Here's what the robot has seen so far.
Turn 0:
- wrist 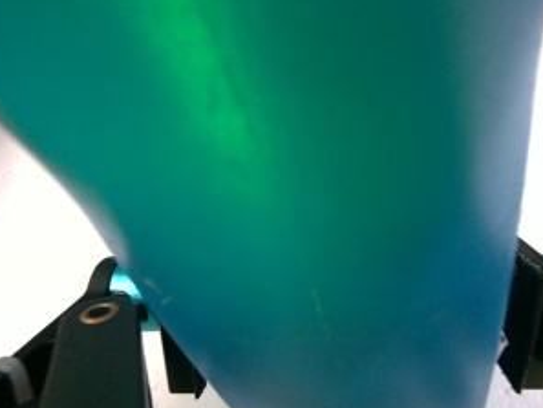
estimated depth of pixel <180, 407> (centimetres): 15
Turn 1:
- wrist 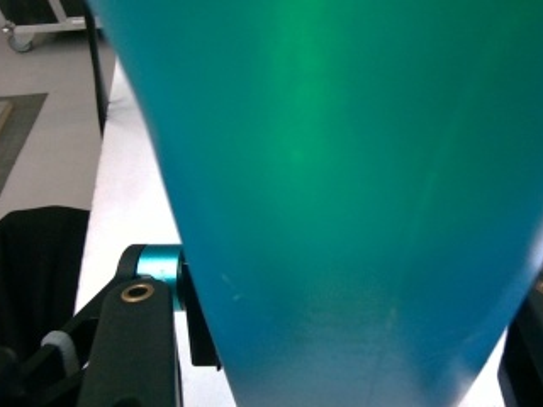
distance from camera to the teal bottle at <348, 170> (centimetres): 4
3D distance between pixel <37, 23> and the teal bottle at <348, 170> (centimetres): 259
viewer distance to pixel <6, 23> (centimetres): 205
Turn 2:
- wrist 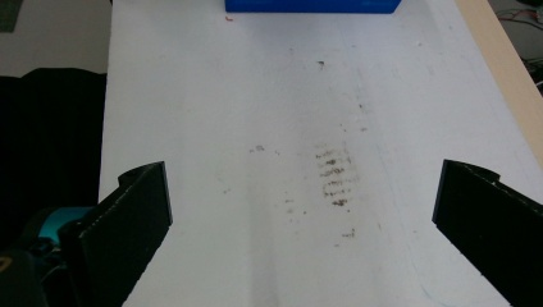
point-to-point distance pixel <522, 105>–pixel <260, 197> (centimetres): 40
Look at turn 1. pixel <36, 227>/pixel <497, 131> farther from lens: pixel <36, 227>
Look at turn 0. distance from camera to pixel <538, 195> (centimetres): 18
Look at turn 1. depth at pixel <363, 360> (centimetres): 6
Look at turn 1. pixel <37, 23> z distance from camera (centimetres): 205
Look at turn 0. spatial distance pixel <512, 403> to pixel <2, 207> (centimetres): 32
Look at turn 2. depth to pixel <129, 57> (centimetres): 33
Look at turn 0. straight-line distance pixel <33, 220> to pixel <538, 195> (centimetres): 29
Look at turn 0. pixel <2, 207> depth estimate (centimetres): 29
